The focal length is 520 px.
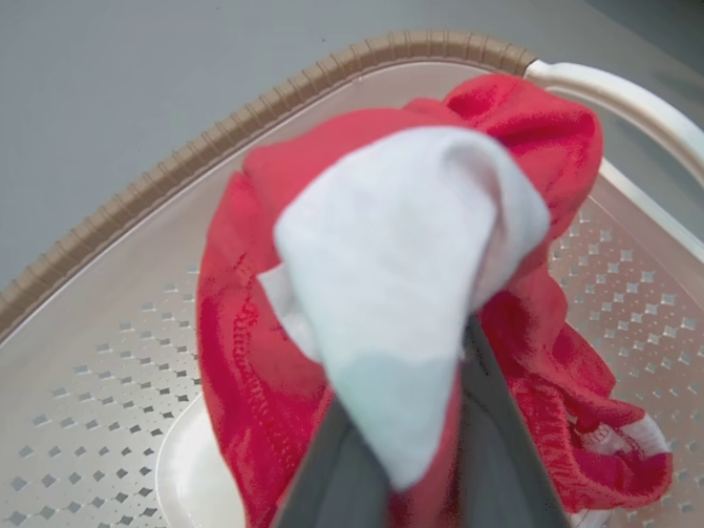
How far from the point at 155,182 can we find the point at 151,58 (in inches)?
10.53

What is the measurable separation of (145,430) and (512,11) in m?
0.368

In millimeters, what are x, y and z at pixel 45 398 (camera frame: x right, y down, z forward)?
(-118, 52, 208)

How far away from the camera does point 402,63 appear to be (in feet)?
0.685

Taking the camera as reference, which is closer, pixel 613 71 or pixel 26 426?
pixel 26 426

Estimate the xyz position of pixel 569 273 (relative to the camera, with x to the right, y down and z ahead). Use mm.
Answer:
(111, 5, 253)

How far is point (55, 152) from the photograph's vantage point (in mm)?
399

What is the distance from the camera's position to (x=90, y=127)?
40.1 cm

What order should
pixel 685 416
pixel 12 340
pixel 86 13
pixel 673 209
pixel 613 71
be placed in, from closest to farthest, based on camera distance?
pixel 12 340
pixel 685 416
pixel 673 209
pixel 613 71
pixel 86 13

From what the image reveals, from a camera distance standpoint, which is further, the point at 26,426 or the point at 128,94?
the point at 128,94

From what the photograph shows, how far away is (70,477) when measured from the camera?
0.223 m

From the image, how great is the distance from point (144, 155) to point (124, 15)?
13.2 centimetres

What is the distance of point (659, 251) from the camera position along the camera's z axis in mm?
205

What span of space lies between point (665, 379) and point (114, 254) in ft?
0.785

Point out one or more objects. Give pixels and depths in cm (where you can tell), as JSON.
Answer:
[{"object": "pale handle", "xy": [679, 139], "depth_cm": 16.3}, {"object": "clothing", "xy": [258, 359]}]

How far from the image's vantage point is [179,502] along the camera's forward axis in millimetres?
280

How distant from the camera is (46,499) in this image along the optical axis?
0.696ft

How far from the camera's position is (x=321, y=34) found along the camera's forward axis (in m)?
0.395
